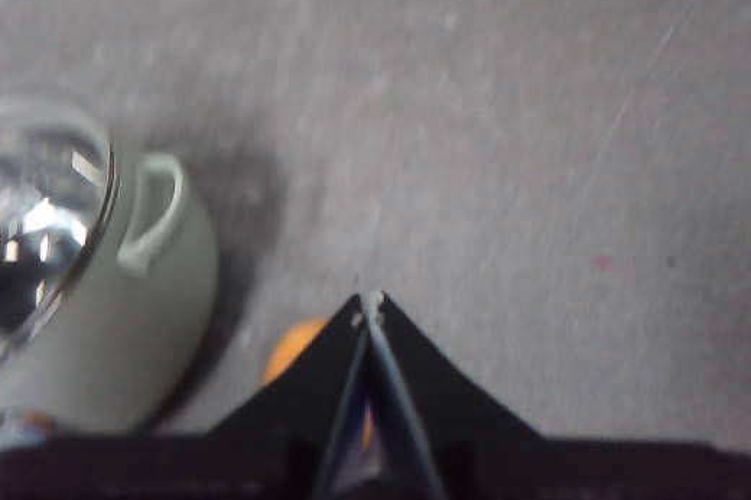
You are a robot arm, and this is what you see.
Operator question: is the lid at (6, 179) to the gripper's left in this view?

Yes

How far does the lid at (6, 179) lie from the point of view of this shot? Roughly is fine.

459 mm

